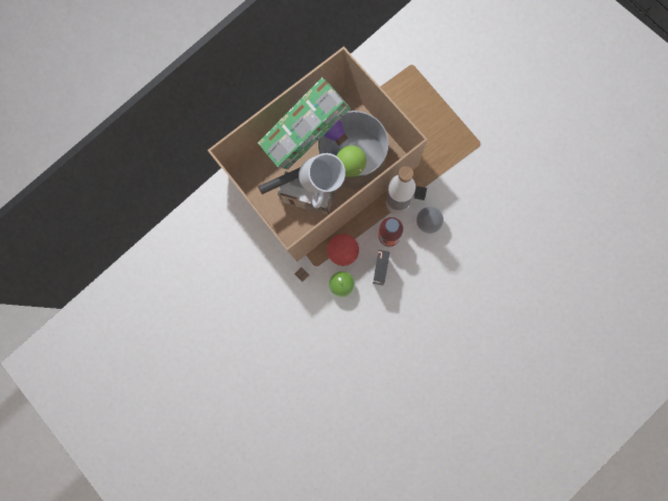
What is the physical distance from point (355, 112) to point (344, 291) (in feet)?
1.438

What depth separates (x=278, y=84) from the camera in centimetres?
161.5

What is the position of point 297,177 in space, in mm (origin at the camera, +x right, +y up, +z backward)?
(-86, 174, -1143)

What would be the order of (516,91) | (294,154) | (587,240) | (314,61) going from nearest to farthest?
(294,154) < (587,240) < (516,91) < (314,61)

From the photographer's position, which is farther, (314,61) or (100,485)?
(314,61)

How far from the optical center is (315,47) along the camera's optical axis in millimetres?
1610

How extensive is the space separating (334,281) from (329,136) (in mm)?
344

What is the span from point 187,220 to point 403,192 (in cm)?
57.1

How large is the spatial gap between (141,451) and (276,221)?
64.6 cm

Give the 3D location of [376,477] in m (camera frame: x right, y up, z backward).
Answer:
(0.099, -0.529, -1.114)

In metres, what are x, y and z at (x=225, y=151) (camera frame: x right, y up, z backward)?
(-0.259, 0.237, -1.147)

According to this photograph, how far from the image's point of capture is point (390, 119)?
116.8cm

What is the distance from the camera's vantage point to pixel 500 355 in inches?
45.11

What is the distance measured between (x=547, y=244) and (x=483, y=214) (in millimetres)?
171

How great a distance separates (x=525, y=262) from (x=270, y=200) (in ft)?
2.162

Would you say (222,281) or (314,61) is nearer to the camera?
(222,281)

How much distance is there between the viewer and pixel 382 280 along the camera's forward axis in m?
1.106

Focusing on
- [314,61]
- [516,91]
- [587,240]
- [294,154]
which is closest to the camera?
[294,154]

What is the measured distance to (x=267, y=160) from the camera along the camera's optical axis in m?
1.259

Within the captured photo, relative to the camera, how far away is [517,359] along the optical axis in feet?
3.747

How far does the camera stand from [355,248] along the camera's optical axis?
1.146 m

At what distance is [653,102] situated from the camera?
1.232 meters

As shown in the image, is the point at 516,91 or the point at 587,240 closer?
the point at 587,240
